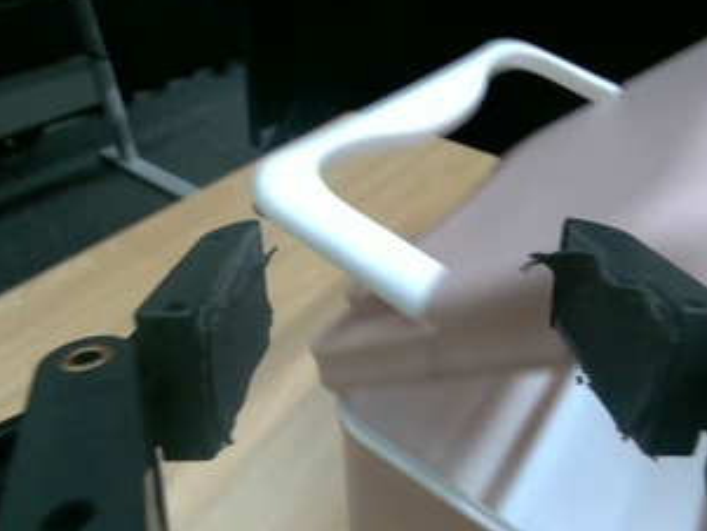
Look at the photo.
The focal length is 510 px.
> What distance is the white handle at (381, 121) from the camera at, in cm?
19.4 cm
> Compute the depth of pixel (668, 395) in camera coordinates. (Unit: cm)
7.3 cm
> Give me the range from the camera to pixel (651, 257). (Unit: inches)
3.4 in
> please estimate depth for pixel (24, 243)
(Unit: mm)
1565 mm
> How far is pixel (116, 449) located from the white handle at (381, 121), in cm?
16.1 cm
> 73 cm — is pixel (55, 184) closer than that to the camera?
No
